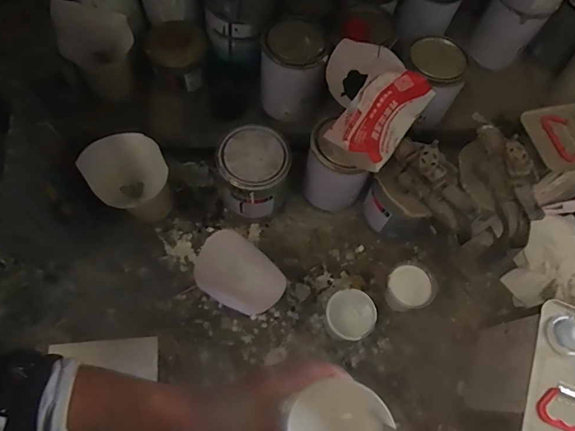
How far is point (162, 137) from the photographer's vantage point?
2.319 ft

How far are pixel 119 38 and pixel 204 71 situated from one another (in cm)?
17.6

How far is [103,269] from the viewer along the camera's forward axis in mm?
653

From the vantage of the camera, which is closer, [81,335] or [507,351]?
[507,351]

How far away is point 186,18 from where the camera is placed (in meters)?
0.71

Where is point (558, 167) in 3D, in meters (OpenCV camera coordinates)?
(0.395, -0.071, 0.604)

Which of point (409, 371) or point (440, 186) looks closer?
point (440, 186)

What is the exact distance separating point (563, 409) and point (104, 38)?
84.4 cm

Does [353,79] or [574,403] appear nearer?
[574,403]

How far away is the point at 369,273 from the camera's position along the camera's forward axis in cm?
68.0

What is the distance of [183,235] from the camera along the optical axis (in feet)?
2.24

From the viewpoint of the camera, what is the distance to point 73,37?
2.253ft

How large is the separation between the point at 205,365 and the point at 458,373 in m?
0.38

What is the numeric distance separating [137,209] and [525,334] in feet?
1.96

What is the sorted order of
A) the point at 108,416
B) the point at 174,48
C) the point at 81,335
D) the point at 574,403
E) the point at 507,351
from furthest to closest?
the point at 174,48 → the point at 81,335 → the point at 507,351 → the point at 574,403 → the point at 108,416

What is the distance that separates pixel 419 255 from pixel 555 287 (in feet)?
0.69

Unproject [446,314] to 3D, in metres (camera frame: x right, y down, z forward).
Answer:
(0.252, 0.157, 0.661)

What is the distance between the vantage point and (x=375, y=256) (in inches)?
27.16

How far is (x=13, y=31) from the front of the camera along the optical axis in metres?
0.61

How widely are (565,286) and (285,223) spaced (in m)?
0.46

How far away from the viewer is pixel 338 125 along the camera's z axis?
0.54m

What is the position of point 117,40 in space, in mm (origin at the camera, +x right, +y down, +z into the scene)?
(-295, -303, 723)

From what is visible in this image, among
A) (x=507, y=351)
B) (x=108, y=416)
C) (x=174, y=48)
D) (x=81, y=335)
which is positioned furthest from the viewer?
(x=174, y=48)
